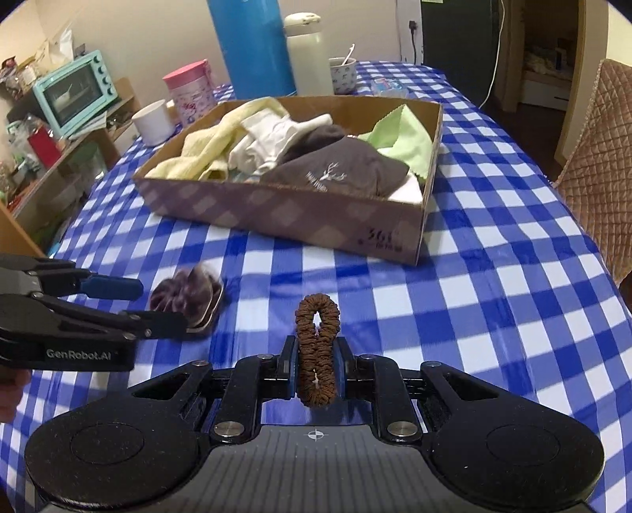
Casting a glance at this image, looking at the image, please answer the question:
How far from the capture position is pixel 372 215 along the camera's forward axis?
0.210m

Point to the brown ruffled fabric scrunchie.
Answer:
(317, 347)

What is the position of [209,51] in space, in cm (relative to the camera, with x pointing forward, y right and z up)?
(92.8, -44.5, 93.9)

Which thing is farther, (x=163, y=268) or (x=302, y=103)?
(x=302, y=103)

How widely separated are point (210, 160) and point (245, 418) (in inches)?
12.79

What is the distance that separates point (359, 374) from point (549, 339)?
18.7 centimetres

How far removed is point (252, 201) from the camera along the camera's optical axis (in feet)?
0.817

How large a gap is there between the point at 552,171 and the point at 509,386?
6.629 ft

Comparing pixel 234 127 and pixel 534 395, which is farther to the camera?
pixel 234 127

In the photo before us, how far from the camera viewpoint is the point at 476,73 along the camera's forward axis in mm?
716

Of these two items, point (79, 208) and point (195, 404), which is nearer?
point (195, 404)

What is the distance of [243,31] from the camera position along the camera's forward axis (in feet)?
1.195

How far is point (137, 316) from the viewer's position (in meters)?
0.151

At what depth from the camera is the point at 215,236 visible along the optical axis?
0.985ft

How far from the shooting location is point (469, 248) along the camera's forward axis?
0.239 m

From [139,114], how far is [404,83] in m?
0.582

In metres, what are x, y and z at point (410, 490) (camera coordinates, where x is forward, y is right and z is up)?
(0.039, 0.017, -0.038)

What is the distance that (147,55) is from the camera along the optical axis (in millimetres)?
882
